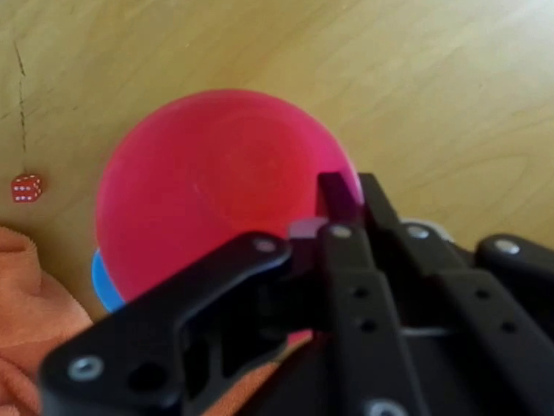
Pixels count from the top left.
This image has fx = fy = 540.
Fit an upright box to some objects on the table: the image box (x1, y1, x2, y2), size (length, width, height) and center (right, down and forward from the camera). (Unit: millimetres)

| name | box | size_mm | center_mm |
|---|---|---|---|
| red die | [12, 174, 43, 203] | [16, 16, 16] | [-170, -15, 364] |

